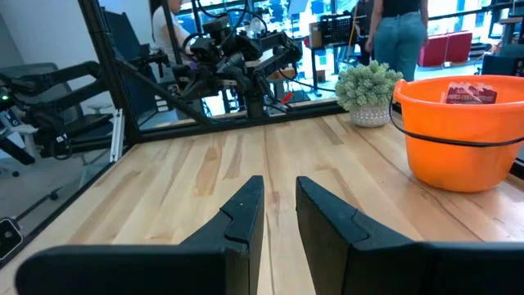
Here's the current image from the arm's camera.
How far does the hand have to reach forward to get level with the orange basket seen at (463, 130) in millimeters?
193mm
How should I move, left or right, to get my gripper in line with the orange basket?
Right
